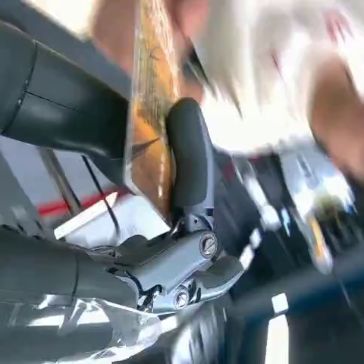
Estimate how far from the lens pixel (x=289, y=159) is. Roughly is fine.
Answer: Approximately 171 cm.
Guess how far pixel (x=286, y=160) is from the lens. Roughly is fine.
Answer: Approximately 172 cm.
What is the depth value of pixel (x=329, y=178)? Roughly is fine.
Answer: Approximately 167 cm.
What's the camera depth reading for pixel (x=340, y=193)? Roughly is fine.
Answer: Approximately 167 cm.
